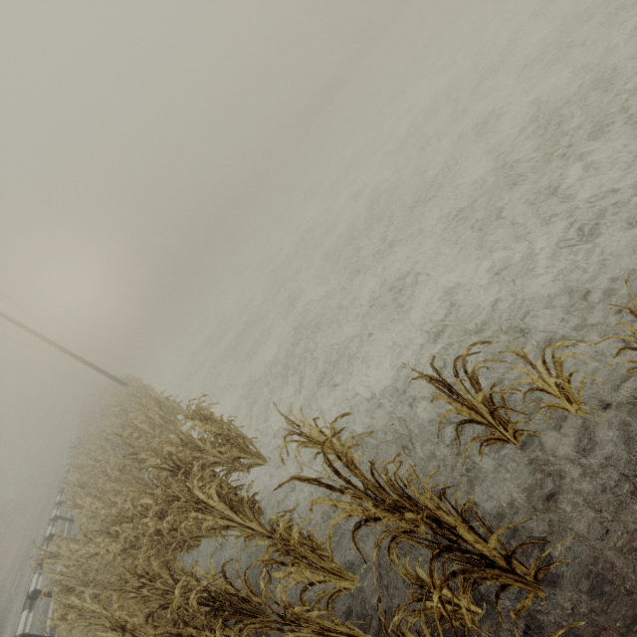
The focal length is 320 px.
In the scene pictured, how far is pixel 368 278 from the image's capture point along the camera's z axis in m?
8.09

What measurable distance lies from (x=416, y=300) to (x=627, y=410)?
3.60 meters

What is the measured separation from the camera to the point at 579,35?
7.32 metres

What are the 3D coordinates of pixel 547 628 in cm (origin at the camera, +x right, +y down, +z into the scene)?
(180, 243, 250)

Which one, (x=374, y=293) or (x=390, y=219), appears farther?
(x=390, y=219)

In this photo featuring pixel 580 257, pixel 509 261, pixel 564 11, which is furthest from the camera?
pixel 564 11

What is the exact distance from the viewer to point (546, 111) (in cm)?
656

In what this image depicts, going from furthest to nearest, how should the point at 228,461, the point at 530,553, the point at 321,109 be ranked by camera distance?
the point at 321,109 → the point at 228,461 → the point at 530,553

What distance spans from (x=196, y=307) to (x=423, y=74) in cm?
2578

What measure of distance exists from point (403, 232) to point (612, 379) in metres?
5.77

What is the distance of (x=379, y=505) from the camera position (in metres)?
2.97

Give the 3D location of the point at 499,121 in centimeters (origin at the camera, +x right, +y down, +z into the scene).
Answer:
(441, -480, 778)

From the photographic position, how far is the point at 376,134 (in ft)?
54.2

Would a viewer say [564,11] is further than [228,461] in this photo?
Yes

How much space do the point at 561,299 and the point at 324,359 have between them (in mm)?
4615

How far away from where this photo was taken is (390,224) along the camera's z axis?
896 cm

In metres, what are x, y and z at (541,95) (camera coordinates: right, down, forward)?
(4.95, -4.95, 7.05)

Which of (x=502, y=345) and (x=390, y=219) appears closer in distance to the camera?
(x=502, y=345)

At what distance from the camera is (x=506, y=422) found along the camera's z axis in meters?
3.28

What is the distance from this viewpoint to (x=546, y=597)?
2.55 meters
